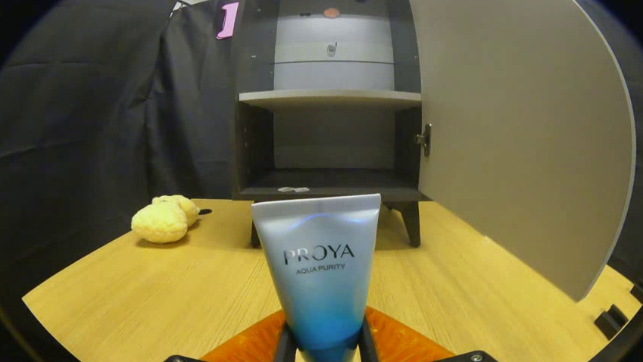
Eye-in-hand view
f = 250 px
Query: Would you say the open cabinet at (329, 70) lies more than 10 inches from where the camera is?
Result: Yes.
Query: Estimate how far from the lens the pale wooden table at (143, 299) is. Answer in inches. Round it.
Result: About 10 inches.
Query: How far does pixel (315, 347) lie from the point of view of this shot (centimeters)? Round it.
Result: The camera is 10 centimeters from pixel (315, 347).
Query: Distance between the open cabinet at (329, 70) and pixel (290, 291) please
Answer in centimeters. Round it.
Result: That's roughly 69 centimeters.
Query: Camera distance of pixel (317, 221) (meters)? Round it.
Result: Somewhere near 0.09 meters.
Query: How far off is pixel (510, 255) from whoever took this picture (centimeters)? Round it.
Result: Depth: 39 centimeters.
